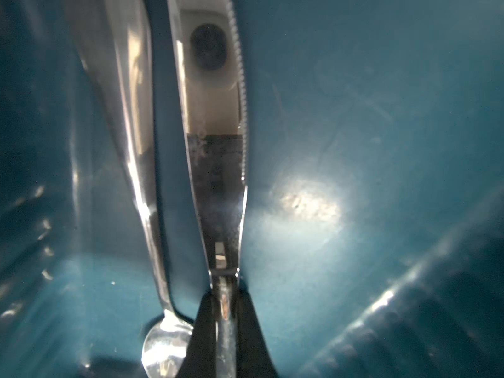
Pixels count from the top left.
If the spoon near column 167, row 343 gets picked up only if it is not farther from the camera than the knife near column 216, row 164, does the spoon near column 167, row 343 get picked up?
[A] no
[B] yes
[A] no
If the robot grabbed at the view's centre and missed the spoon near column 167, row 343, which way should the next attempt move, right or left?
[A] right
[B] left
[B] left
